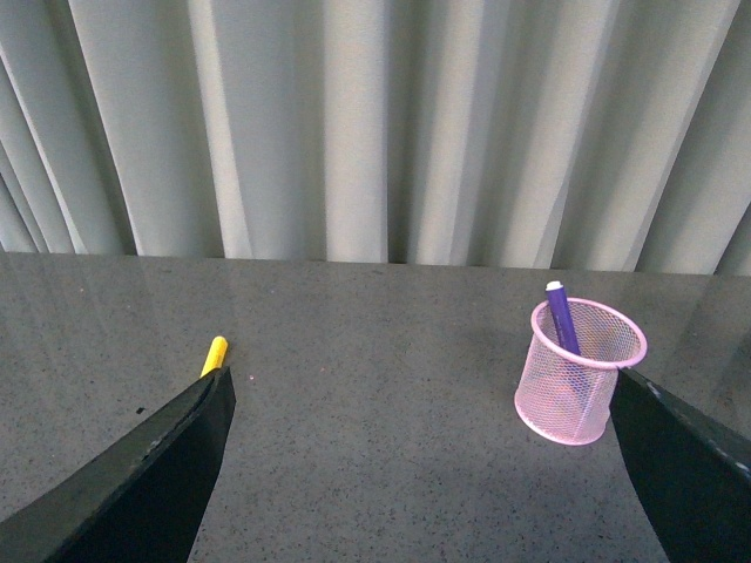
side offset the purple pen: right 14.3 centimeters
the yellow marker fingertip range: 40.8 centimeters
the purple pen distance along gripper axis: 25.7 centimeters
